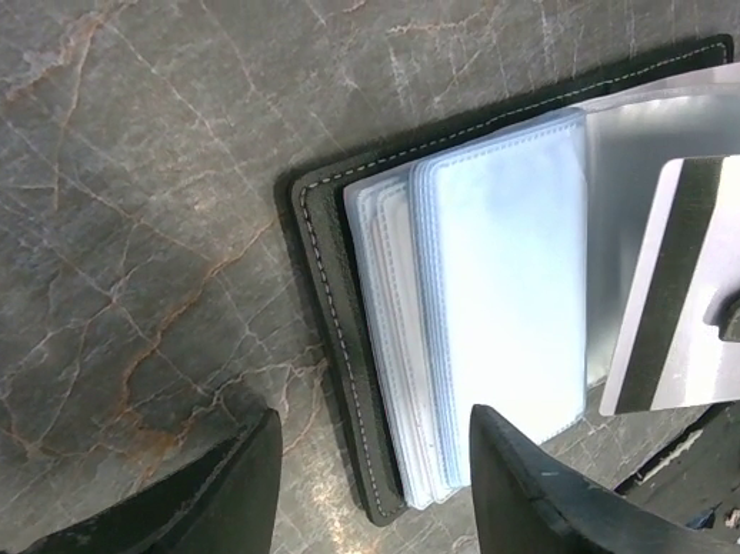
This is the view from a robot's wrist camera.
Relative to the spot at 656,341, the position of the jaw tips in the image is lower.
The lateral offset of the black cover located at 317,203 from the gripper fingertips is 1.1 cm left.
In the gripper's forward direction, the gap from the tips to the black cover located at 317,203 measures 2.8 cm.
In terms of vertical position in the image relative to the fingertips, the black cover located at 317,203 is further up.
